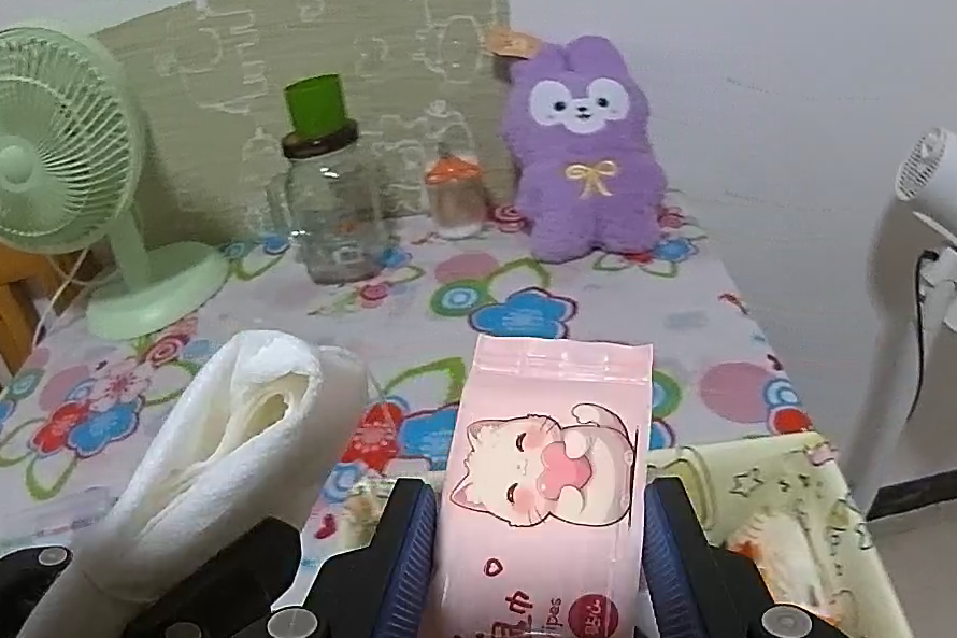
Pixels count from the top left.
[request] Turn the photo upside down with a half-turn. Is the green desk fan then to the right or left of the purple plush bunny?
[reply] Right
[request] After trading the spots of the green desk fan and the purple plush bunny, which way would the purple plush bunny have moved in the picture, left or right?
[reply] Left
